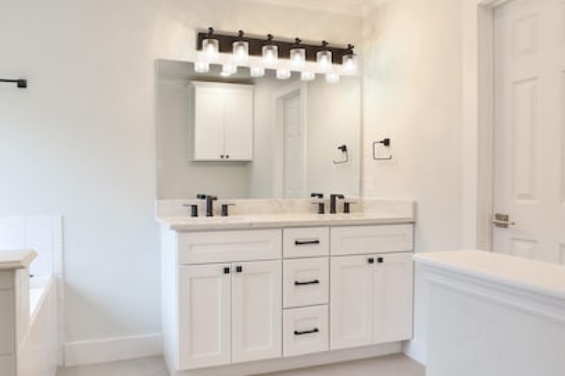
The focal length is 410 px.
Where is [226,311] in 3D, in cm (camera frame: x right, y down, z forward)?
(-32, 69, 223)

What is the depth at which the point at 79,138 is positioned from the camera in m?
2.41

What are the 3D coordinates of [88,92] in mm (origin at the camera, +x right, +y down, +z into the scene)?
(-1224, -601, 2428)

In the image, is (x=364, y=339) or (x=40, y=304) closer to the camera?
(x=40, y=304)

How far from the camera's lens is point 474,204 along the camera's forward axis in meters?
2.31

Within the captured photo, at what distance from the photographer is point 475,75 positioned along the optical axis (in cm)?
233

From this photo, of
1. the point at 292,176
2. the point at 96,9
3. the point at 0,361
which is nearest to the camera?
the point at 0,361

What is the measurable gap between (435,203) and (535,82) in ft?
2.65

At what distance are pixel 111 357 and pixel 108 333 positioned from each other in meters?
0.15

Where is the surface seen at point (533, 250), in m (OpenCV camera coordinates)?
(1.19, 0.30, 2.14)

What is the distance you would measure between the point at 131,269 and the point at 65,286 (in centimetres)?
40

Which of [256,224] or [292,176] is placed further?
[292,176]

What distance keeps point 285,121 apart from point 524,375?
2313 mm

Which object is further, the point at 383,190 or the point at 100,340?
the point at 383,190

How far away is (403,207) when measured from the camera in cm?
279

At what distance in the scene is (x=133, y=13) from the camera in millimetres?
2532

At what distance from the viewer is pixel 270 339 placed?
2.34m

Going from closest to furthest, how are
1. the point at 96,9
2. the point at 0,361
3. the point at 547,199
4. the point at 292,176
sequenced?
the point at 0,361
the point at 547,199
the point at 96,9
the point at 292,176

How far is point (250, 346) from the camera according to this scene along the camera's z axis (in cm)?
229

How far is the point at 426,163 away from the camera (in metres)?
2.65

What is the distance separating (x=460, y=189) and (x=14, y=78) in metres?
2.67

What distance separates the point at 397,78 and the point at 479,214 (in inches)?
42.9

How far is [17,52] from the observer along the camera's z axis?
2.26 meters
